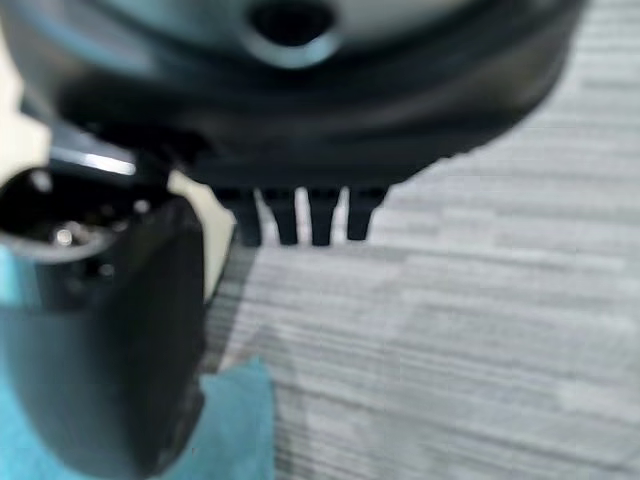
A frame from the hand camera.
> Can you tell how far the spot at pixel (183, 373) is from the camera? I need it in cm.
9.4 cm
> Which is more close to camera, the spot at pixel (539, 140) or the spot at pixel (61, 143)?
The spot at pixel (61, 143)
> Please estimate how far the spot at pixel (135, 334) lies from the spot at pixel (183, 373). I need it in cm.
2.6 cm
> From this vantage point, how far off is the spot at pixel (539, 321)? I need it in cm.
46.8 cm
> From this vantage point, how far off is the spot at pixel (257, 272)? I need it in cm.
65.5 cm
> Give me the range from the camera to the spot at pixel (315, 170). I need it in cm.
7.5 cm
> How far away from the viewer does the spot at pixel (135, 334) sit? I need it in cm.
7.5 cm
